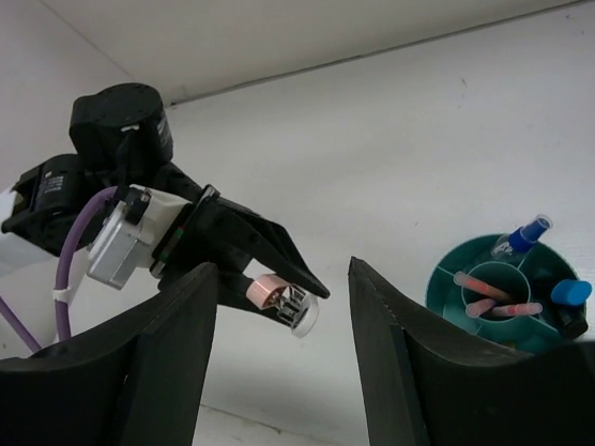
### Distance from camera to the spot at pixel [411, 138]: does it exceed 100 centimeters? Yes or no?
no

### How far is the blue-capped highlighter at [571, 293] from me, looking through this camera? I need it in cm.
37.3 centimeters

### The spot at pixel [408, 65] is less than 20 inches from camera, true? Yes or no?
no

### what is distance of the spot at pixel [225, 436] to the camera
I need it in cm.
61.3 centimeters

